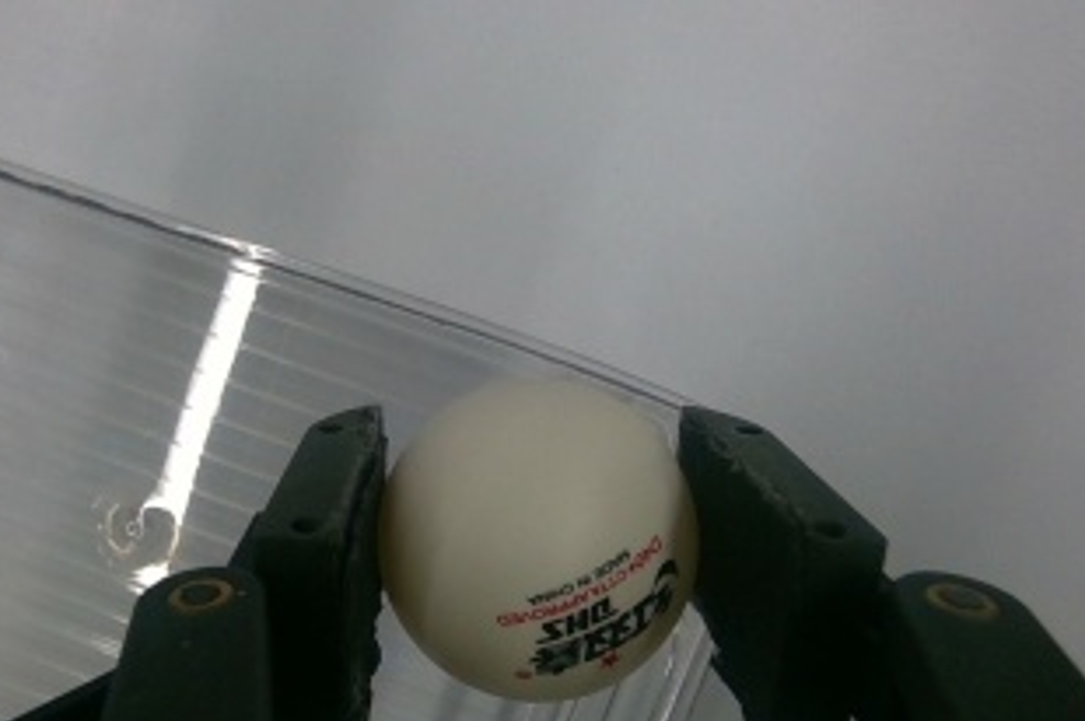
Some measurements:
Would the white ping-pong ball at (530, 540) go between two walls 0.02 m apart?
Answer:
No.
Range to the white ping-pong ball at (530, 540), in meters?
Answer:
0.077
